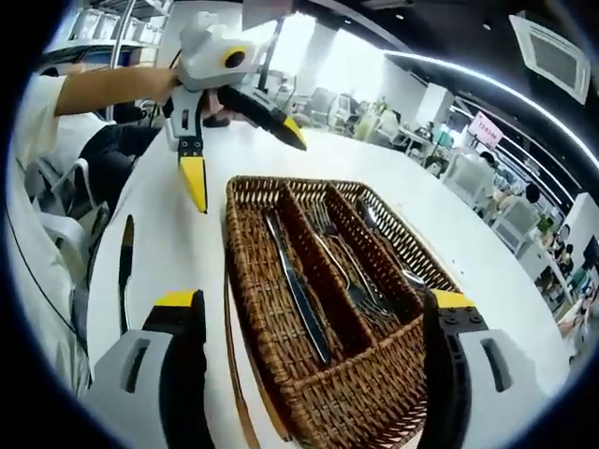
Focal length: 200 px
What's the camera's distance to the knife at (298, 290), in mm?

About 201 mm

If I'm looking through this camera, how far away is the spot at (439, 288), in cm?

About 22.1 cm

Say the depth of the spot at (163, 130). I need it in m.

About 0.429 m

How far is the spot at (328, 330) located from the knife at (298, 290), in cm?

About 5.6 cm

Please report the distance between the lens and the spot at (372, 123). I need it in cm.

About 355.2 cm

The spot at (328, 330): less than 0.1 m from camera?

No

